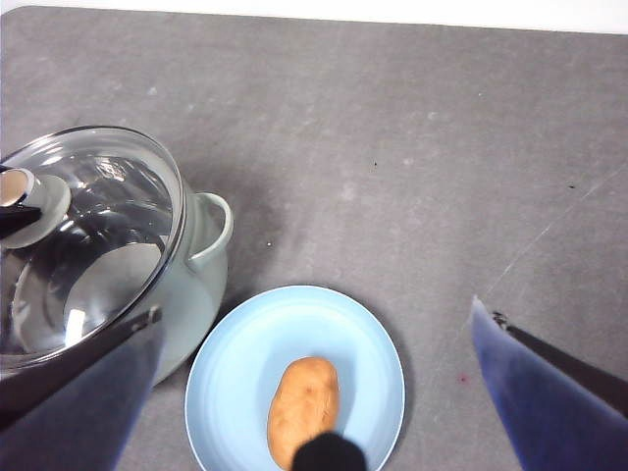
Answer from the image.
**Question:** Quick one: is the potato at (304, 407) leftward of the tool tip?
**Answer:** yes

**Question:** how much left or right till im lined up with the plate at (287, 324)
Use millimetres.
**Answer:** 35 mm left

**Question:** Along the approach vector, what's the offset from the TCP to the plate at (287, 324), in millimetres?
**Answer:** 271 mm

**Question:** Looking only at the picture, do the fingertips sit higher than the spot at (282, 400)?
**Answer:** yes

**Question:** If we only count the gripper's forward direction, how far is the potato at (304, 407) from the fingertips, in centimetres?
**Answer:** 16.9 cm

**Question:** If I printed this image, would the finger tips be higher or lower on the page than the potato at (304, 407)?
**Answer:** higher

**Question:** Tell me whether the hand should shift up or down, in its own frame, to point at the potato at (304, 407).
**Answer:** down

